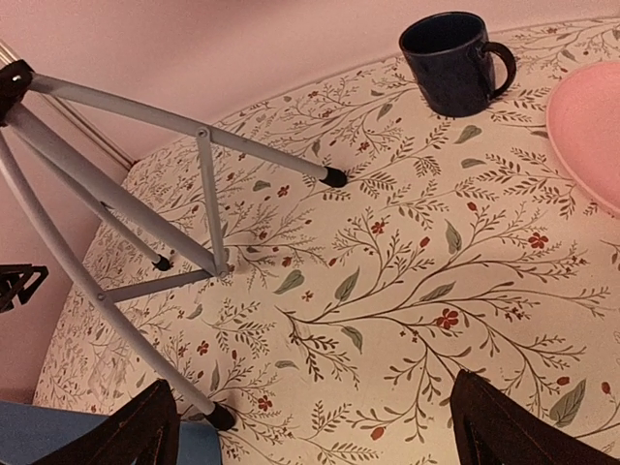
(1) camera to the tripod at (x=126, y=203) distance pls
a. 0.507 m
b. 2.254 m
c. 1.069 m
d. 0.240 m
Solution: d.
(2) What's the z-distance of the mug at (x=453, y=60) from the camera?
a. 0.171 m
b. 0.354 m
c. 0.246 m
Solution: c.
(3) Checking: how far is the plate at (x=589, y=126) from my camera right now?
a. 0.212 m
b. 0.409 m
Solution: a.
(4) What's the distance from my viewpoint to pixel (x=255, y=296)?
a. 0.323 m
b. 0.200 m
Solution: a.
